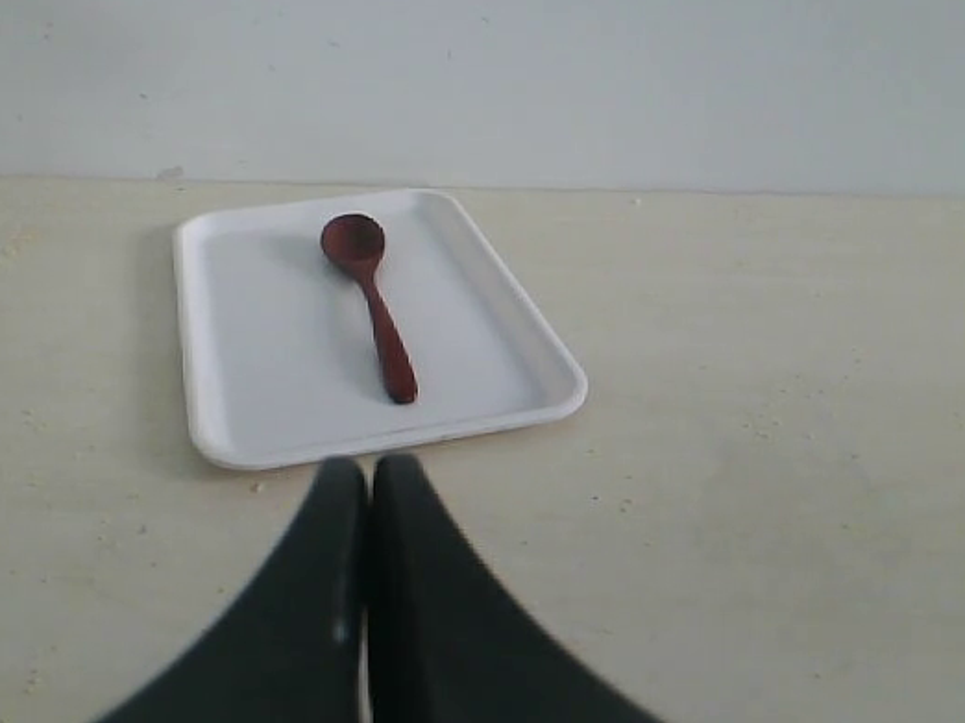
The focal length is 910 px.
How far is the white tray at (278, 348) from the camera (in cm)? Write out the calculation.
Physical size ≈ 19.5 cm
Opposite edges: (184, 348), (528, 299)
Apparent size = √((528 - 184)² + (348 - 299)²) = 347 px
Depth = focal length × physical size / apparent size = 910 × 19.5 / 347 = 51.1 cm
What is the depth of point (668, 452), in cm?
42.5
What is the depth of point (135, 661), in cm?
33.2
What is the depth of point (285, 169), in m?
0.68
